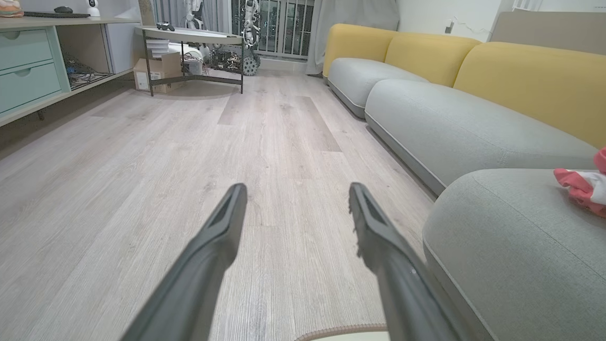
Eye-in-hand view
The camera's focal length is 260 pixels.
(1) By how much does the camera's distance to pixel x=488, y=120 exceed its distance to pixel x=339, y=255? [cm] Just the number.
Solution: 20.9
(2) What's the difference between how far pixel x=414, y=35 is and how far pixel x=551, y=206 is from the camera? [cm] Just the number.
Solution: 185.9
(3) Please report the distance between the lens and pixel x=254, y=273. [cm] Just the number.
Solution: 70.3
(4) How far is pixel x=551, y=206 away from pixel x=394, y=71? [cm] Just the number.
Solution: 178.0
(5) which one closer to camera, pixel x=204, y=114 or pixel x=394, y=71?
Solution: pixel x=204, y=114
